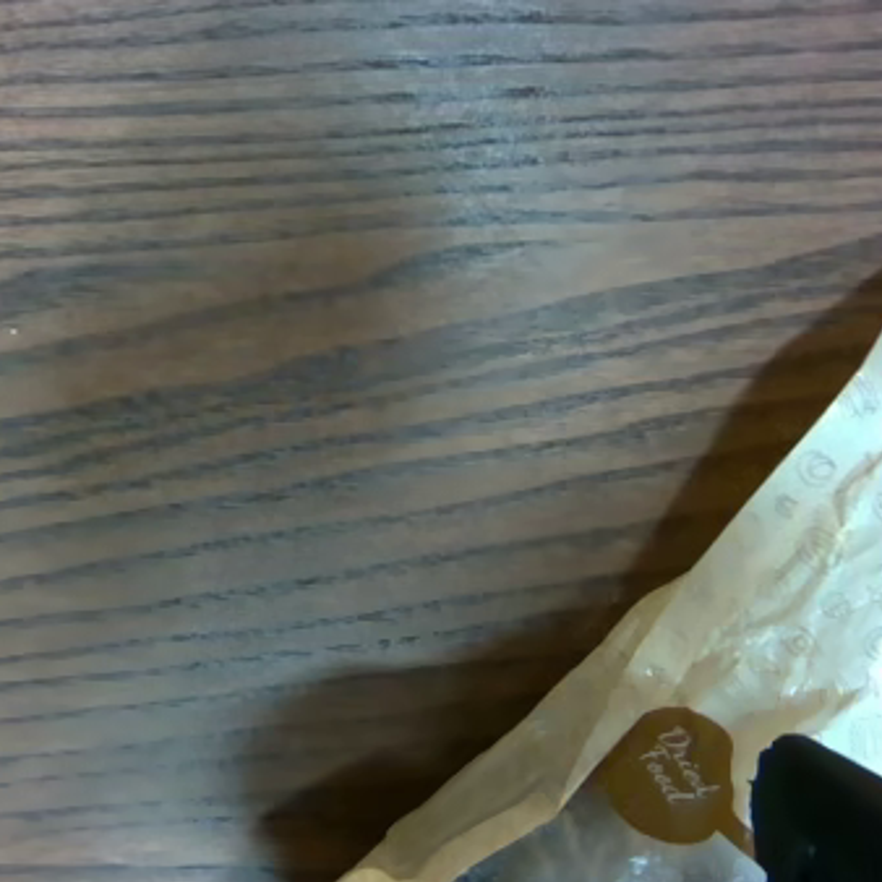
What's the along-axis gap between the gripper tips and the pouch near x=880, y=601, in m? 0.042 m.
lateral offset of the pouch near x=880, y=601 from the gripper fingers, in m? 0.085 m to the right.
